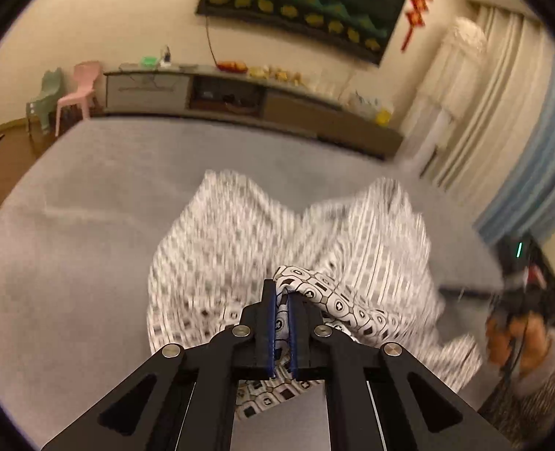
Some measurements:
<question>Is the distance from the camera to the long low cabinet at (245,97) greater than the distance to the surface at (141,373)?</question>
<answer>yes</answer>
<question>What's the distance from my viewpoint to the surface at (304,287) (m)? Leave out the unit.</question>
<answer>0.123</answer>
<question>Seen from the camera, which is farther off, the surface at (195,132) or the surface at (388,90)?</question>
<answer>surface at (388,90)</answer>
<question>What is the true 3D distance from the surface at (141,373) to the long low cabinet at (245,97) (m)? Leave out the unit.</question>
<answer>1.704</answer>
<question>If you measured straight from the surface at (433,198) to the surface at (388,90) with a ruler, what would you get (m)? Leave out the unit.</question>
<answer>1.579</answer>
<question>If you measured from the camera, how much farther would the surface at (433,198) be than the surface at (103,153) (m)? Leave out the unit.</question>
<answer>0.305</answer>
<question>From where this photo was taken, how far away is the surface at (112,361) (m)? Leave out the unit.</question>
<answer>0.139</answer>
